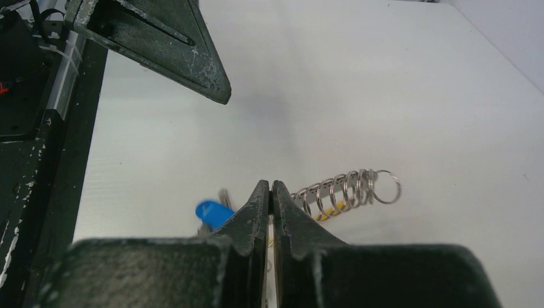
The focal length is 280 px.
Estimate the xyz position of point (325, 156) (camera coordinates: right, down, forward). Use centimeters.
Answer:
(6.3, 0.3, 33.0)

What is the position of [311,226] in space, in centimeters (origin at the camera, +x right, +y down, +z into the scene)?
(1.2, 2.3, 8.6)

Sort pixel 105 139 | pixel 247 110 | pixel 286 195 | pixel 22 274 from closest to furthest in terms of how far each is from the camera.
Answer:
pixel 286 195 → pixel 22 274 → pixel 105 139 → pixel 247 110

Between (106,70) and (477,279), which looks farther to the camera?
(106,70)

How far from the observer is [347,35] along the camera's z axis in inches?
19.24

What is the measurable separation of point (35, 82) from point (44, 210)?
0.158 m

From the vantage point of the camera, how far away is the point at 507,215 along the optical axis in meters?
0.319

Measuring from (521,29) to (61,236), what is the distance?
748 millimetres

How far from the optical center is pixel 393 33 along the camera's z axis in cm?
51.9

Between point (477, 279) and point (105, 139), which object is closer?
point (477, 279)

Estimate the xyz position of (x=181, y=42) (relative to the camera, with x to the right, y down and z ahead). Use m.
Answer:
(-0.051, -0.064, 0.158)

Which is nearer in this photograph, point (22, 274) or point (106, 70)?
point (22, 274)

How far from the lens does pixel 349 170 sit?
323mm

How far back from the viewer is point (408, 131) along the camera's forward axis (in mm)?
375

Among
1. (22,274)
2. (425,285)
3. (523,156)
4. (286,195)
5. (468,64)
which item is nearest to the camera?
(425,285)

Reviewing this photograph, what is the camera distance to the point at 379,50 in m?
0.479

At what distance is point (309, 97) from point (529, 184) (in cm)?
30.5

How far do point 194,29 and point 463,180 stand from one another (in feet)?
1.153

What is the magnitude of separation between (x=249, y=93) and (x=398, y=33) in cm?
34.3

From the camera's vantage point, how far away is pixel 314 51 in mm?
449

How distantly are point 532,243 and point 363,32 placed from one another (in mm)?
398

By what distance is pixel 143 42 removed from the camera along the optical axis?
154mm

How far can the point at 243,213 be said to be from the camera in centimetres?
9.7
